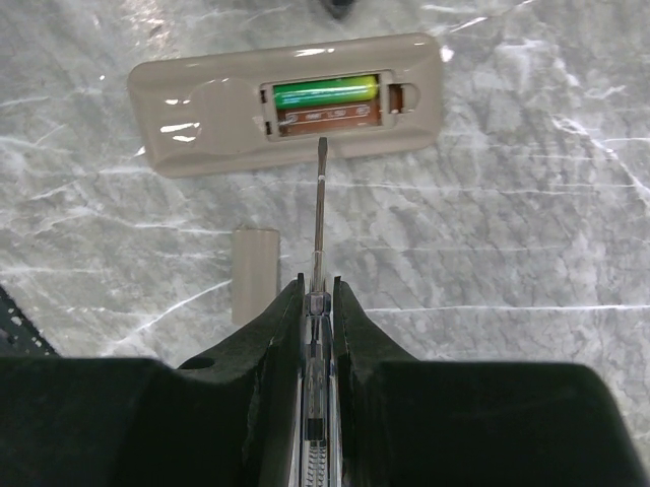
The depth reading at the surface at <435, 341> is 25.1 cm.
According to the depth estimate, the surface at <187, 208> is 20.2 cm from the camera.
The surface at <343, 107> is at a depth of 16.9 cm.
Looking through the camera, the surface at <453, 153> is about 20.2 cm away.
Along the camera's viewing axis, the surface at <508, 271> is 23.4 cm out.
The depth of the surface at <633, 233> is 23.1 cm.
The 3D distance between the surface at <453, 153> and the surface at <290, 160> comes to 8.4 cm.
